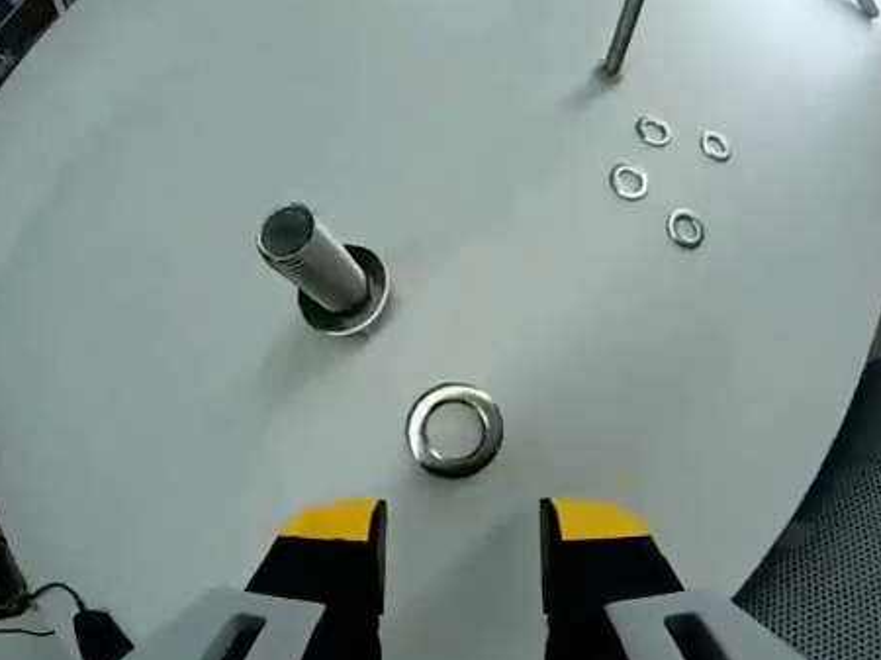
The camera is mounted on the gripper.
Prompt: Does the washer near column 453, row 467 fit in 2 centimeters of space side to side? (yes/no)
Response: no

